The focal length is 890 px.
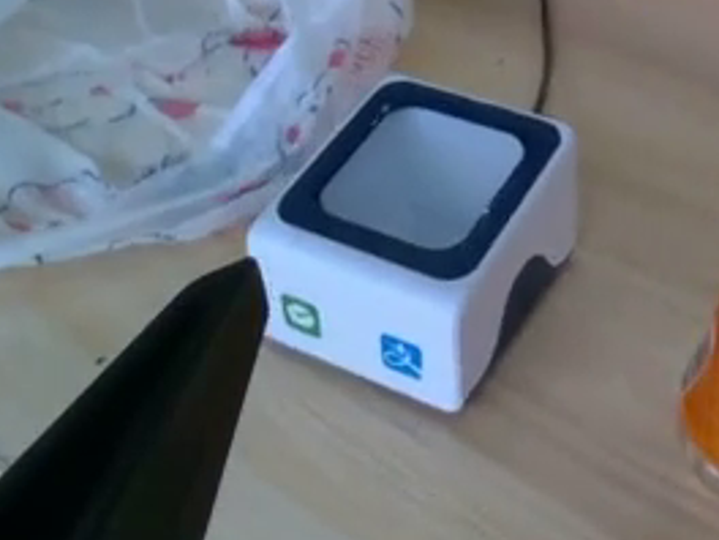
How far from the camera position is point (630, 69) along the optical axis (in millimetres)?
527

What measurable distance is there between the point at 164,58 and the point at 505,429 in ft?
1.145

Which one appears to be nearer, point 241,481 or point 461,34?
point 241,481

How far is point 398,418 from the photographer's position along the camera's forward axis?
367mm

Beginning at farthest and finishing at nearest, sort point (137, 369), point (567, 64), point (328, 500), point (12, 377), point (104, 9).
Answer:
point (104, 9) → point (567, 64) → point (12, 377) → point (328, 500) → point (137, 369)

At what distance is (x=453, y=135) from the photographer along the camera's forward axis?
1.252ft

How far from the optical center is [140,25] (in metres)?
0.618

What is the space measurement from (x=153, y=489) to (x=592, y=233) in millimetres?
367

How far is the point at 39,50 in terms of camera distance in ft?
1.980

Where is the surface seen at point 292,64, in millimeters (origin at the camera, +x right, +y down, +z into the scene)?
(-31, -103, 473)

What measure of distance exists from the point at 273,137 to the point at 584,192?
16.0 centimetres

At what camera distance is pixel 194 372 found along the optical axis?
103 millimetres

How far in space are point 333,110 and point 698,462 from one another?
264 mm

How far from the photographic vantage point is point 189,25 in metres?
0.610

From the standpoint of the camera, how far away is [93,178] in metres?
0.504

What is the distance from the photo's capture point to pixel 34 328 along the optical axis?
43.3 cm

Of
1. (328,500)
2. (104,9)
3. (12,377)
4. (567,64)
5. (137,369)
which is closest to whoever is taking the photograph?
(137,369)

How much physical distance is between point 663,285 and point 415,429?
5.33 inches

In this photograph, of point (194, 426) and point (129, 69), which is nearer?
point (194, 426)

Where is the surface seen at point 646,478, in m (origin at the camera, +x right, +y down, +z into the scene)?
(0.109, 0.080, 0.326)

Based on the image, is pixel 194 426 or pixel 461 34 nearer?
pixel 194 426

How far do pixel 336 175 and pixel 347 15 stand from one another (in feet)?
0.500

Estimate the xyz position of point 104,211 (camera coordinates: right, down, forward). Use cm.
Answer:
(-11.7, -2.7, 46.1)
